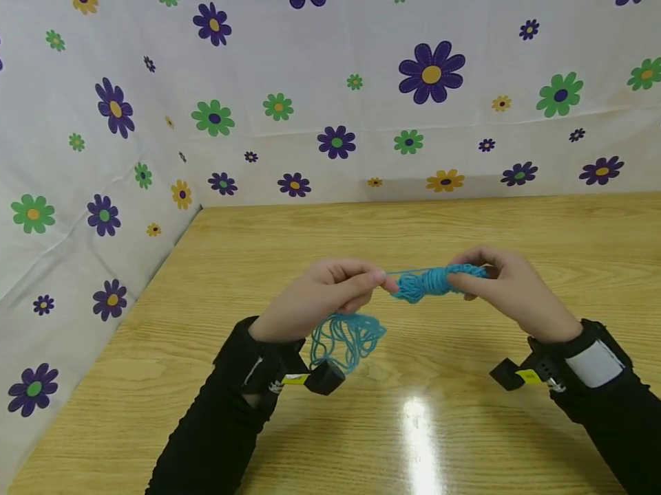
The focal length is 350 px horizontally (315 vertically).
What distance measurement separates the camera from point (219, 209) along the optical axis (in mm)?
811

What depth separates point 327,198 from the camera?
2.470 ft

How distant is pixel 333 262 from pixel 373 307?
9.47 inches

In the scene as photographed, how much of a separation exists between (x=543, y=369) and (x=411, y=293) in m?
0.145

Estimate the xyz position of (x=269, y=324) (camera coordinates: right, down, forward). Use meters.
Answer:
(-0.051, 0.071, 0.296)

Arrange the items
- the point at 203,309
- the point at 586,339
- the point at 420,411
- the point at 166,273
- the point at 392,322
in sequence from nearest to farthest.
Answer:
the point at 586,339 → the point at 420,411 → the point at 392,322 → the point at 203,309 → the point at 166,273

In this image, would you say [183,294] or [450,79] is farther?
[183,294]

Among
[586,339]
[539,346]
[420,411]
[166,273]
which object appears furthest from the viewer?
[166,273]

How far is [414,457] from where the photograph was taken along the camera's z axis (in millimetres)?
367

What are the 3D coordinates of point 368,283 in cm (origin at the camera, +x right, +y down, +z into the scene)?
(3.2, 3.4, 29.7)

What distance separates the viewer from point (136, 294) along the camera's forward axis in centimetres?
61.4

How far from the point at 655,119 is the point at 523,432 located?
591 mm

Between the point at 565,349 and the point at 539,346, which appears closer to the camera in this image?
the point at 565,349

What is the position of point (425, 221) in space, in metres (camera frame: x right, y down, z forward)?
(0.183, -0.056, 0.669)

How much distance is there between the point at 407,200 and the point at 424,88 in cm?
24.3

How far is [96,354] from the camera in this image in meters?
0.534

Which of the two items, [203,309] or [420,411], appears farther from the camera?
[203,309]

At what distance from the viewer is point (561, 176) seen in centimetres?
64.1

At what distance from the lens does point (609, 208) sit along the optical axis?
24.77 inches

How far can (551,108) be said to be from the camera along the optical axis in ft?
1.799

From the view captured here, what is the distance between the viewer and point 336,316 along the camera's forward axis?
1.136 feet

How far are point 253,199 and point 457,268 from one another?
0.539 meters

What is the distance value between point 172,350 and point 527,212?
0.664m
